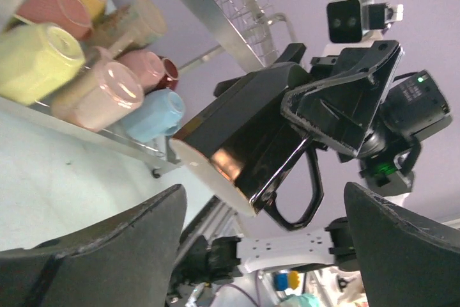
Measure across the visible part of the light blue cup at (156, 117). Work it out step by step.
True size ≈ 12.6 cm
Edge pixels: (134, 139), (179, 96)
Size in the image = √((179 − 134)² + (139 − 96)²) = 62 px
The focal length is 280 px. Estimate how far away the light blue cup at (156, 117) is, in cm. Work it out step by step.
Distance = focal length × true size / size in the image = 280 × 12.6 / 62 = 56.9 cm
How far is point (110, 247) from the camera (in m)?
0.08
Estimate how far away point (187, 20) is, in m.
0.76
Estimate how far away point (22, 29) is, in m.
0.33
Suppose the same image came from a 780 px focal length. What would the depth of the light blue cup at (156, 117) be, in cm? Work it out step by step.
Distance = focal length × true size / size in the image = 780 × 12.6 / 62 = 158.5 cm
